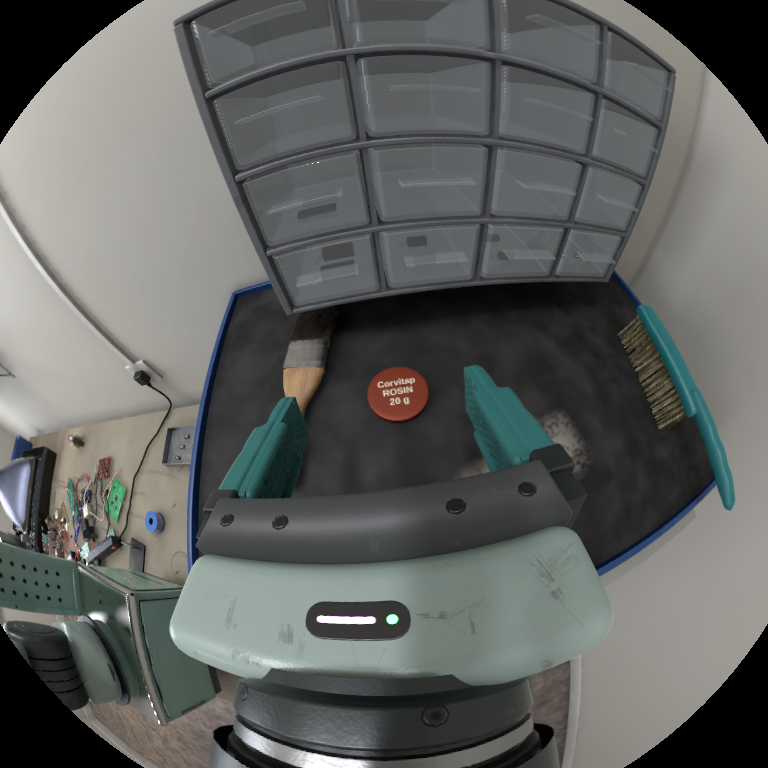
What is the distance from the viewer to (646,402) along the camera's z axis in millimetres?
230

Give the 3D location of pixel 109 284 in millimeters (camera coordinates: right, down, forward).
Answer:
(-502, -182, 292)

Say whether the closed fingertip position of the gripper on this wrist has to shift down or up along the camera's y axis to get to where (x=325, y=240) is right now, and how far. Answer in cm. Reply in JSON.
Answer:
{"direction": "up", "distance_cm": 12.8}

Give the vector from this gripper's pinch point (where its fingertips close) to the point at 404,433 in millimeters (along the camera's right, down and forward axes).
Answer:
(21, 35, 99)

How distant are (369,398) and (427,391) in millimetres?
57

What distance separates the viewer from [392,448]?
246 mm

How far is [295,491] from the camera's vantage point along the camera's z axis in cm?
23.3

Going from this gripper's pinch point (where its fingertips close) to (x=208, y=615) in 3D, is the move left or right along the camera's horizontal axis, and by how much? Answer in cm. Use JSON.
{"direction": "left", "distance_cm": 3.6}

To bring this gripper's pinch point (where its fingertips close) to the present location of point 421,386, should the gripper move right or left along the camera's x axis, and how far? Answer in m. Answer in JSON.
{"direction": "right", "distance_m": 0.038}

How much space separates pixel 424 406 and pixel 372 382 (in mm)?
58

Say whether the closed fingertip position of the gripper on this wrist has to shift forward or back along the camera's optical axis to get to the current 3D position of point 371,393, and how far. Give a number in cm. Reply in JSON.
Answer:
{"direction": "forward", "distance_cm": 11.4}

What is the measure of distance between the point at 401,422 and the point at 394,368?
58mm

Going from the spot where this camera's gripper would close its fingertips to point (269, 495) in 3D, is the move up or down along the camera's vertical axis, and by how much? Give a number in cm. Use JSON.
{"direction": "down", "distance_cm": 3.6}

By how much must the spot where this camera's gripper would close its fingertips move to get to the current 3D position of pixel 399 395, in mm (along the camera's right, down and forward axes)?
(16, 0, 110)

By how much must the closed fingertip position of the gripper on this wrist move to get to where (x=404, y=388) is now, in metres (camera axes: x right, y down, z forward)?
(0.021, -0.006, 0.113)

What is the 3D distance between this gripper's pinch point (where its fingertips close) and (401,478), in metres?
0.108

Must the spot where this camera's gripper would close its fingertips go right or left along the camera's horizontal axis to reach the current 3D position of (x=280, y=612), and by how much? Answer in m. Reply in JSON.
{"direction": "left", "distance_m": 0.019}

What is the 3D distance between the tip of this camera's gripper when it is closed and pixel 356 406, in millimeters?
122

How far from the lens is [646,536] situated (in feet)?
0.513

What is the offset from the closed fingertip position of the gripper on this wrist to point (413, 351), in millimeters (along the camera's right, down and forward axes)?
(34, -47, 146)
